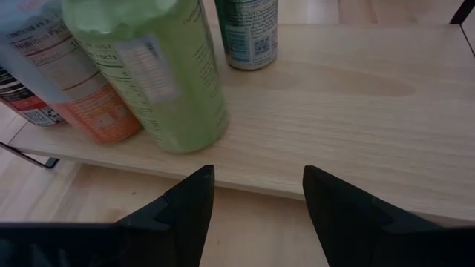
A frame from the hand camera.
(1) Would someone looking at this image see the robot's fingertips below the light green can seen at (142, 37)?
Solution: yes
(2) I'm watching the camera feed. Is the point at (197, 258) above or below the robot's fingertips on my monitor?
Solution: below
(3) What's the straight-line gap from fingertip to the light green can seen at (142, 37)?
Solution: 84 millimeters
